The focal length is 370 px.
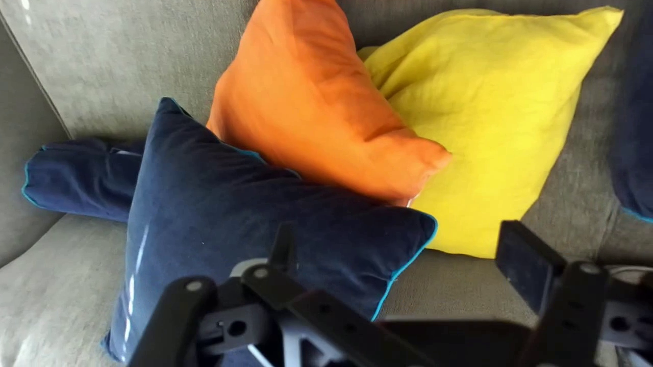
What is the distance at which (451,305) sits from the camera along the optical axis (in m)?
0.575

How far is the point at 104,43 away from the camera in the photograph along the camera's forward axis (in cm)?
71.6

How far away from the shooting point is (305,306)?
0.091 m

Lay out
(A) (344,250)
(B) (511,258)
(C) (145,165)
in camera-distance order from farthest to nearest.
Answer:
(C) (145,165) > (A) (344,250) > (B) (511,258)

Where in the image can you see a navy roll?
(81, 176)

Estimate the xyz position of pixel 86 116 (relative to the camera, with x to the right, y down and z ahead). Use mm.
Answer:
(-535, -153, 828)

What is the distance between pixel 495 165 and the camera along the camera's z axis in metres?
0.480

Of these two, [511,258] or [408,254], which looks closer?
[511,258]

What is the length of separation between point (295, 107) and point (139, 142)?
49.0 centimetres

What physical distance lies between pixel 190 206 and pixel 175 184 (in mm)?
36

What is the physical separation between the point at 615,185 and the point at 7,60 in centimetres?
115.3

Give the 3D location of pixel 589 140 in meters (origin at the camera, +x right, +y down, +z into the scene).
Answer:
(0.399, -0.070, 0.573)

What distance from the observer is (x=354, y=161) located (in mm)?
414

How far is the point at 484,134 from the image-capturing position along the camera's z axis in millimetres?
458

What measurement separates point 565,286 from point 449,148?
382mm

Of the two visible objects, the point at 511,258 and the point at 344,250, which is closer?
the point at 511,258

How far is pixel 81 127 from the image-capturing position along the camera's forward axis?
850mm

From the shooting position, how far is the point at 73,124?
85.3 cm
